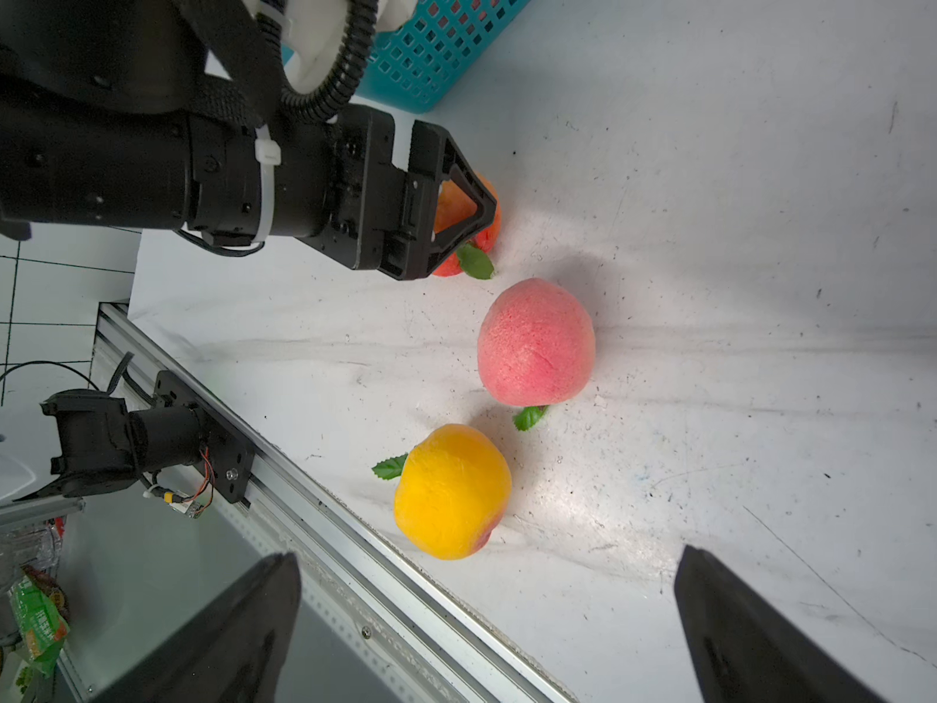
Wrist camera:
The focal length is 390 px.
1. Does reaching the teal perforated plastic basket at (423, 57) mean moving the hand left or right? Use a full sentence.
Aligning the TCP with the teal perforated plastic basket at (423, 57) requires a shift to the left.
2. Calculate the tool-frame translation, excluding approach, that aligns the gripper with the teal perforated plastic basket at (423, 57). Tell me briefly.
Move the gripper 4.3cm left and 13.4cm up.
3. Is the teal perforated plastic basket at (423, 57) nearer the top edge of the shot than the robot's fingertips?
Yes.
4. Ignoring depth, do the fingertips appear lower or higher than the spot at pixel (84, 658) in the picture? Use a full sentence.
In the picture, the fingertips appear higher than the spot at pixel (84, 658).
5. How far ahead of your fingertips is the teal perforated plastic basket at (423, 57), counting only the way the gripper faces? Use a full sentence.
The approach-axis offset between the TCP and the teal perforated plastic basket at (423, 57) is 25.1cm.
